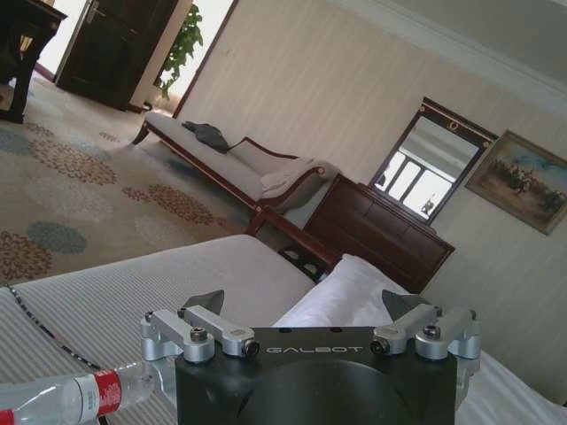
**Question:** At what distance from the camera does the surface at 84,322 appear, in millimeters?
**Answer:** 673 mm

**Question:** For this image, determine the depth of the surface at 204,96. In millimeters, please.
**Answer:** 4035 mm

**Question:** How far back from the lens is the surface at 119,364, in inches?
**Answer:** 24.9 in

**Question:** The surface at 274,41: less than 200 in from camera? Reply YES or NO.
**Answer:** YES

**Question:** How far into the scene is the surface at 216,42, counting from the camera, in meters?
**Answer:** 3.968 m

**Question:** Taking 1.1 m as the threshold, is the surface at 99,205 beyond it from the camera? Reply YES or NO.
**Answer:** YES

